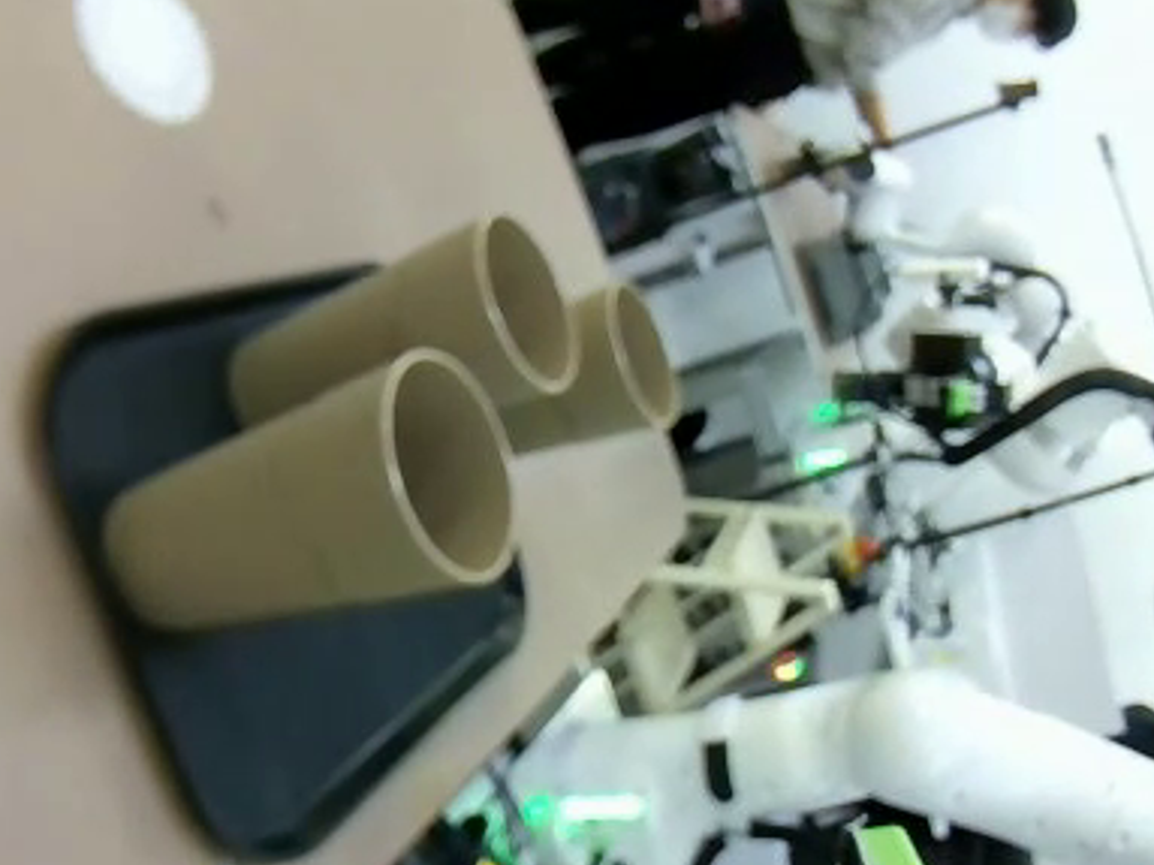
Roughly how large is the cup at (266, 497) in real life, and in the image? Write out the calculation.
True size ≈ 17.0 cm
Edge pixels: (107, 523), (508, 458)
Size in pixels = √((508 - 107)² + (523 - 458)²) = 406 px
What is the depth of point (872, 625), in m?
2.436
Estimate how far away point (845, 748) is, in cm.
87.9
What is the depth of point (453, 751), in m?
0.632
